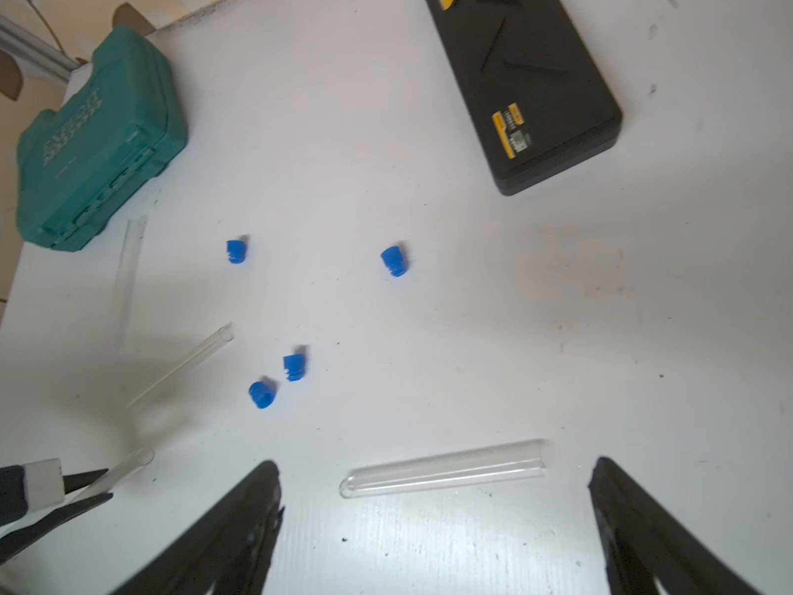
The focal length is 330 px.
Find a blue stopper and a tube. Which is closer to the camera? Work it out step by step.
Blue stopper: at (391, 256), depth ~ 27.5 cm
Tube: at (507, 461), depth ~ 22.5 cm
Compare the depths: 22.5 < 27.5
Closer to the camera: tube
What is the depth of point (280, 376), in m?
0.303
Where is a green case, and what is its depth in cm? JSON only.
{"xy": [90, 152], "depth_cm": 39.8}
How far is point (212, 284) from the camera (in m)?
0.358
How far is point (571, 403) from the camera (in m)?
0.219
